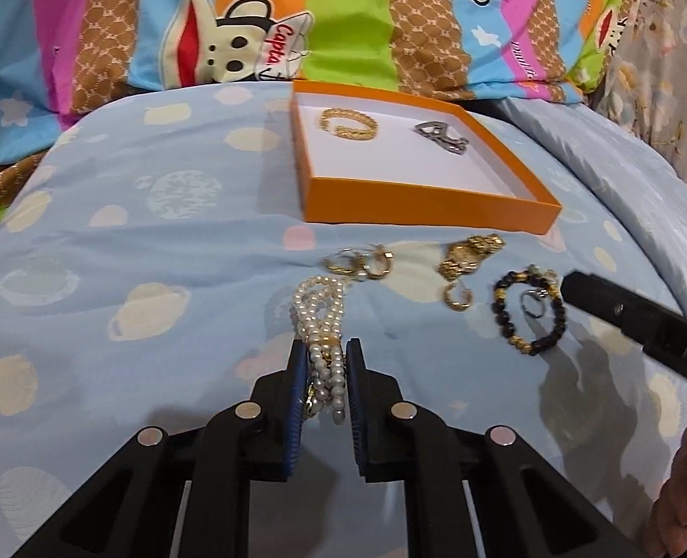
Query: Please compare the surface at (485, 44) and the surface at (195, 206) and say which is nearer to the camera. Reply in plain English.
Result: Going with the surface at (195, 206).
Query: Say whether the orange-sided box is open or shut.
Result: Open.
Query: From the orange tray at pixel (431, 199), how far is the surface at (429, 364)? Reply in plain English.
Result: Straight line: 9.9 cm.
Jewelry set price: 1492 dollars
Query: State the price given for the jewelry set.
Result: 1492 dollars
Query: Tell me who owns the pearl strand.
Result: Can't tell from the photo.
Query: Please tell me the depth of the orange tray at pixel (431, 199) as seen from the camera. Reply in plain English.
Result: 19.0 cm from the camera.
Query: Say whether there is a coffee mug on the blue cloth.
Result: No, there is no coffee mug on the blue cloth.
